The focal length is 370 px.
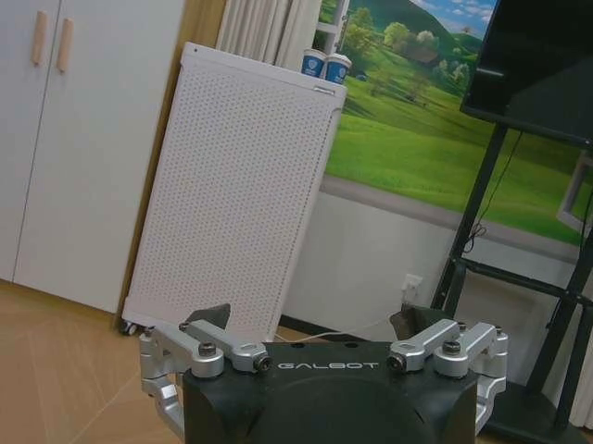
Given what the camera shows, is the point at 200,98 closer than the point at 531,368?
Yes

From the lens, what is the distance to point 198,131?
1.226 meters

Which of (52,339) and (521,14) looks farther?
(521,14)

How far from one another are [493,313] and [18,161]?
2.062 metres

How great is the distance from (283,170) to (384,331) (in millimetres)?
1007

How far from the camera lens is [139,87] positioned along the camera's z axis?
120.7 cm

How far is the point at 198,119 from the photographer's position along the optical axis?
1.221 meters

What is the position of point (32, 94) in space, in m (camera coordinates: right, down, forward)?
(-0.897, -0.448, 1.234)

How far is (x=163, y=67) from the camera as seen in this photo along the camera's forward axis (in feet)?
3.914

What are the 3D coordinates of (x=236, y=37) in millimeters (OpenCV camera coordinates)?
(-249, -784, 1505)

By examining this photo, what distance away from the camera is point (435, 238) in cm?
168.9

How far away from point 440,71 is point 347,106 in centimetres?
43.0

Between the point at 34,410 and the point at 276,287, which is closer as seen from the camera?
the point at 34,410

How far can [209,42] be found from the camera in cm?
143.7

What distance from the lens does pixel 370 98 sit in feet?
5.342

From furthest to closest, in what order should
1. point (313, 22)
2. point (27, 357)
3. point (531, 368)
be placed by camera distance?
1. point (531, 368)
2. point (313, 22)
3. point (27, 357)

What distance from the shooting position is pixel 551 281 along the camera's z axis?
1673 millimetres

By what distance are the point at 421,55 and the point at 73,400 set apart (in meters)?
1.784

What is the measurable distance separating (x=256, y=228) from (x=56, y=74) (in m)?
0.846

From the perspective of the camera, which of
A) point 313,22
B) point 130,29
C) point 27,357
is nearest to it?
point 27,357

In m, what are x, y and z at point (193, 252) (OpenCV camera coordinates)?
(-0.365, 0.094, 1.287)

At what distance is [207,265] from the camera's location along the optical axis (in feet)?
4.233

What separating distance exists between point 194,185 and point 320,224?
673 millimetres
